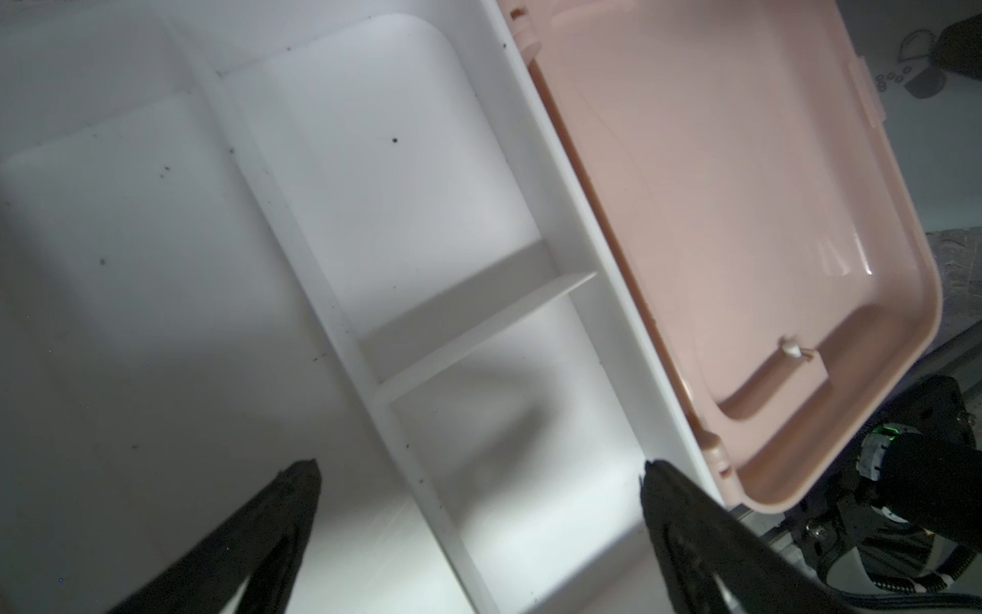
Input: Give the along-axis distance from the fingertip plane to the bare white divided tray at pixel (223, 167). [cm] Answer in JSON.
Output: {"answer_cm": 4.5}
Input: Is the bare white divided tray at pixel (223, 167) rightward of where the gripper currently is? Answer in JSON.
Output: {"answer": false}
